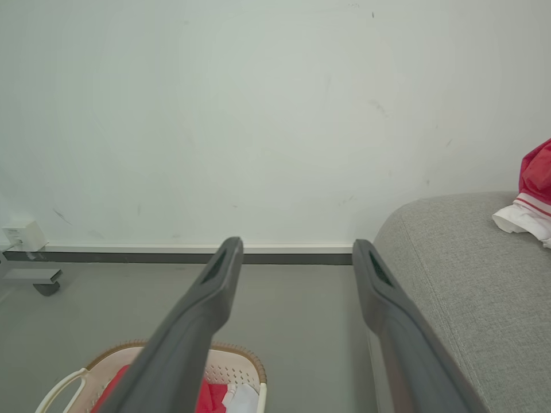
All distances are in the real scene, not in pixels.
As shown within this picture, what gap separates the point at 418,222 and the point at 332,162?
325mm

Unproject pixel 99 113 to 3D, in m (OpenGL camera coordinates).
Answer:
(-0.414, 0.218, -0.710)

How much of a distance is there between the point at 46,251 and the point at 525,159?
1.24m

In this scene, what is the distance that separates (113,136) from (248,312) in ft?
1.79

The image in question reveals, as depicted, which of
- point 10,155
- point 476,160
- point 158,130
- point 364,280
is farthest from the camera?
point 10,155

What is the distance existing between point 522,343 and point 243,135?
2.025ft

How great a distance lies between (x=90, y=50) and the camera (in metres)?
0.64

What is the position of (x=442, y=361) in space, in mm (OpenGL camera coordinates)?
(37, -35, -57)

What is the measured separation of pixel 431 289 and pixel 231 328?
20.05 inches

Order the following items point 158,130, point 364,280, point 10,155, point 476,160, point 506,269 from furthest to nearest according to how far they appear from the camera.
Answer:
point 10,155
point 158,130
point 476,160
point 506,269
point 364,280

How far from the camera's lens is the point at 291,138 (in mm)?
660

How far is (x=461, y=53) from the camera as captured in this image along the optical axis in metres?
0.52

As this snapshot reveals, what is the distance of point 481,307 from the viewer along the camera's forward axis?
0.766ft

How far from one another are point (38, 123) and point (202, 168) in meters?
0.42

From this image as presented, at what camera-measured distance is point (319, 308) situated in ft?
2.23

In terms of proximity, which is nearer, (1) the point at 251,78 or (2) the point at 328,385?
(2) the point at 328,385

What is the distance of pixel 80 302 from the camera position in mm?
804

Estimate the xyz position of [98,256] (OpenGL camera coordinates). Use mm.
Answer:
(-565, -160, -933)

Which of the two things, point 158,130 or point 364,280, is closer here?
point 364,280

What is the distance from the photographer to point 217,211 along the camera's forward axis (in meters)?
0.79

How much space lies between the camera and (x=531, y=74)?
1.674 ft

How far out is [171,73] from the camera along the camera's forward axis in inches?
25.14

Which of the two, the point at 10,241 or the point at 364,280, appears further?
the point at 10,241
